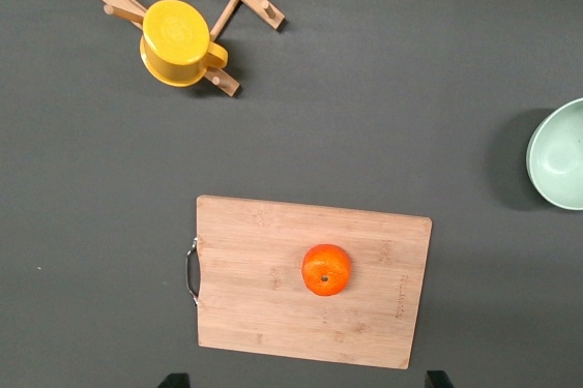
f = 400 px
- To fill a windowsill from end to end, which would you need a smaller number of, the wooden cutting board at (256, 304) or the orange at (325, 265)? Format: JSON
- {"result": "the wooden cutting board"}
- Would the claim that the wooden cutting board at (256, 304) is larger than the orange at (325, 265) be incorrect for the real objects? Format: JSON
- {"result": "no"}
